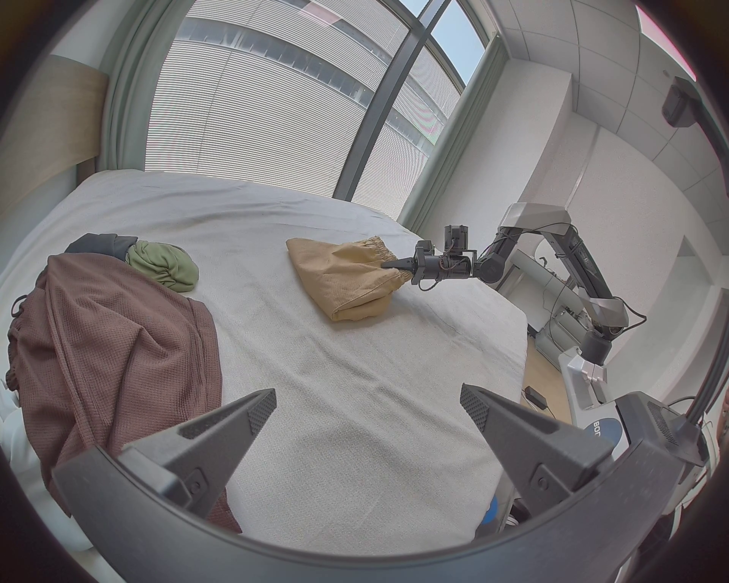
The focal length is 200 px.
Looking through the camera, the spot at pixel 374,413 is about 0.223 meters away.
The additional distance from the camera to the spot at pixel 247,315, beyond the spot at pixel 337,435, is 0.081 meters.
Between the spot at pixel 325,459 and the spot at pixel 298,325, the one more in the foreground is the spot at pixel 325,459.
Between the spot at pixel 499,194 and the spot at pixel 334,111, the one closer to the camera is the spot at pixel 334,111.
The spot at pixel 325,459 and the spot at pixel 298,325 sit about 0.190 meters from each other.
